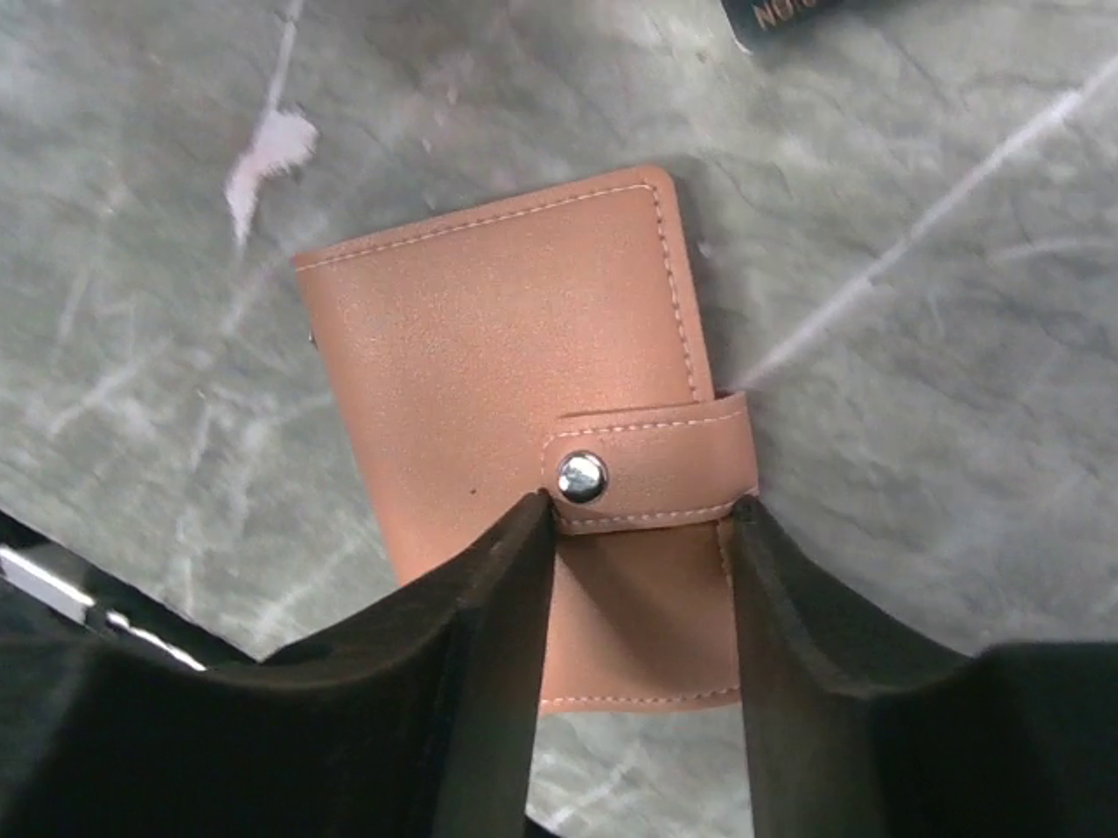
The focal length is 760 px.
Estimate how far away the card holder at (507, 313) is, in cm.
15.5
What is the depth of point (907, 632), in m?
0.081
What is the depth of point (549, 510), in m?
0.135
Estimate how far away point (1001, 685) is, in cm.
3.3
